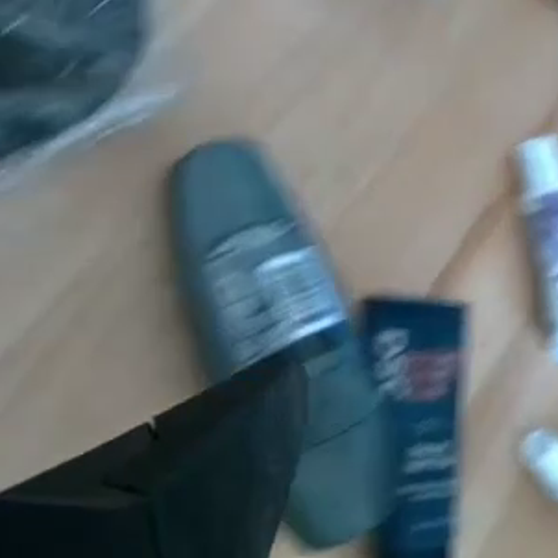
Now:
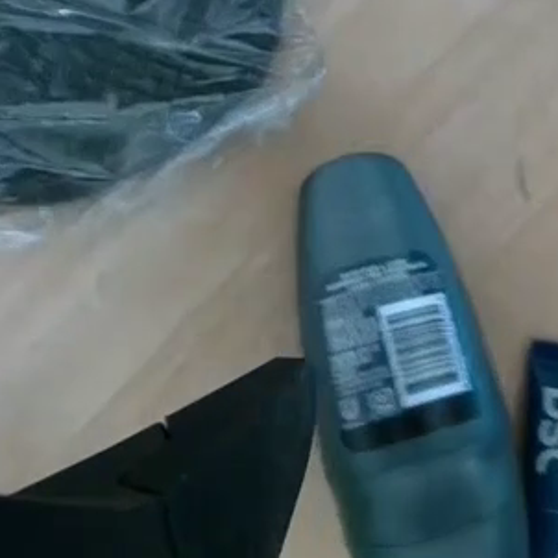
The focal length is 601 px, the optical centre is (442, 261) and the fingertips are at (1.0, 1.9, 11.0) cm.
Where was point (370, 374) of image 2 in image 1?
[257, 319]
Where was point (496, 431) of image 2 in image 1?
[358, 353]
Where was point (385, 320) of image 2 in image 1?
[265, 274]
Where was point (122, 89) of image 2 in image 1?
[3, 75]
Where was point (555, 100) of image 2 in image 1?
[362, 105]
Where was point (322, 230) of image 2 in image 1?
[196, 202]
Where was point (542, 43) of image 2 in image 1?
[350, 59]
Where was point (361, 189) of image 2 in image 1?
[228, 170]
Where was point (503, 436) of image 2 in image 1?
[363, 360]
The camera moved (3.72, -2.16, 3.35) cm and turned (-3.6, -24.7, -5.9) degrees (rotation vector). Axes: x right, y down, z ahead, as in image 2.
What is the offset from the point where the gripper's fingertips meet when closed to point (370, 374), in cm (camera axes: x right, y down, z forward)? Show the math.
In image 1: (257, 319)
Lens distortion: small
With the camera's turn undone = (257, 319) rotated by (3.6, 24.7, 5.9) degrees = (519, 274)
Parallax in x = 519 - 370 = 149 px
Pixels from centre = 519 - 442 = 77 px
Depth = (focal length · move right - pixels from centre · move ahead) / parallax = (601 · 3.72 - 77 · 3.35) / 149 = (2235.72 - 257.95) / 149 = 1977.77 / 149 = 13.3 cm
Right of the camera = (x - centre x) · depth / focal length = (370 - 442) · 13.3 / 601 = -1.6 cm
Down from the camera = (y - centre y) · depth / focal length = (374 - 261) · 13.3 / 601 = 2.5 cm
From the fingertips = (right, down, depth) - fingertips = (-1.6, 2.5, 13.3) - (1.0, 1.9, 11.0) = (-2.6, 0.6, 2.3) cm
Would the fingertips close on that exact spot? no
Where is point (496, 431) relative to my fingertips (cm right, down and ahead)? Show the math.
In image 1: (358, 353)
Lens distortion: small
With the camera's turn undone = (358, 353) rotated by (3.6, 24.7, 5.9) degrees = (615, 321)
Parallax in x = 615 - 496 = 119 px
Pixels from centre = 615 - 442 = 173 px
Depth = (focal length · move right - pixels from centre · move ahead) / parallax = (601 · 3.72 - 173 · 3.35) / 119 = (2235.72 - 579.55) / 119 = 1656.17 / 119 = 13.9 cm
Right of the camera = (x - centre x) · depth / focal length = (496 - 442) · 13.9 / 601 = 1.2 cm
Down from the camera = (y - centre y) · depth / focal length = (431 - 261) · 13.9 / 601 = 3.9 cm
From the fingertips = (right, down, depth) - fingertips = (1.2, 3.9, 13.9) - (1.0, 1.9, 11.0) = (0.2, 2.0, 2.9) cm
Would the fingertips close on that exact spot? no
